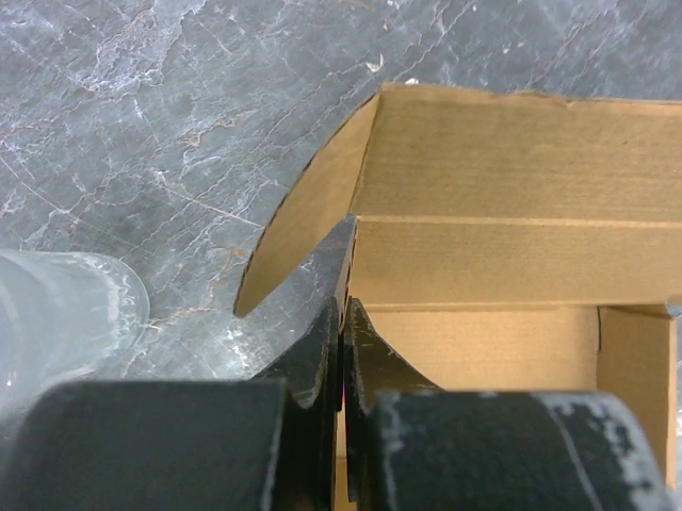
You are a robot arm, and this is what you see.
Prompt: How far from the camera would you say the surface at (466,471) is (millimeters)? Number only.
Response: 30

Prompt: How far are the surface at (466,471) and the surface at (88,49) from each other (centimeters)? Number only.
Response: 30.0

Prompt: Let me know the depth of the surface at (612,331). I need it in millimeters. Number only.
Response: 223

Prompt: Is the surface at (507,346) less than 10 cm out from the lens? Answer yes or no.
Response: No.

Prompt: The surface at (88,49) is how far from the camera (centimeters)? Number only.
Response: 24.3

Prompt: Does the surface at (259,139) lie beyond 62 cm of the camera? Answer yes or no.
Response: No.

